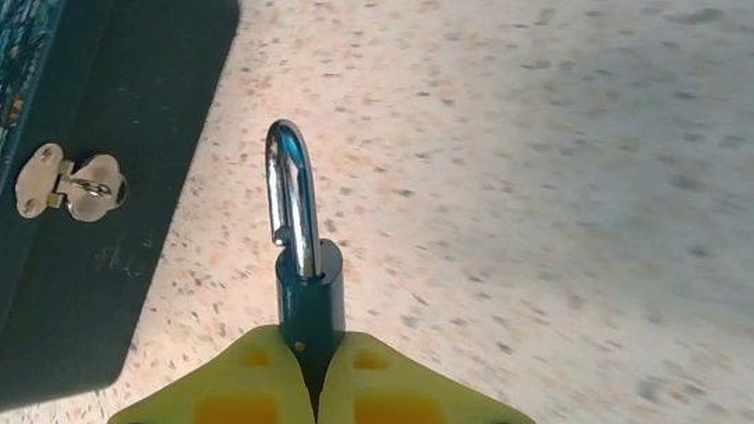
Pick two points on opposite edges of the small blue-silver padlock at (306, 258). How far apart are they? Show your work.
Real span ~ 1.0 cm
Endpoints: (277, 261), (340, 255)
Apparent span = sqrt((340 - 277)**2 + (261 - 255)**2) = 63 px
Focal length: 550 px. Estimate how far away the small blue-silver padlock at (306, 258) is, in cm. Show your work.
Depth = focal length * real span / apparent span = 550 * 1.0 / 63 = 8.7 cm
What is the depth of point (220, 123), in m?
0.213
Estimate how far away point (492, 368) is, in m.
0.152
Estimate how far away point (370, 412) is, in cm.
7.0
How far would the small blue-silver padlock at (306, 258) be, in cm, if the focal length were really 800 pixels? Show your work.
Depth = focal length * real span / apparent span = 800 * 1.0 / 63 = 12.7 cm
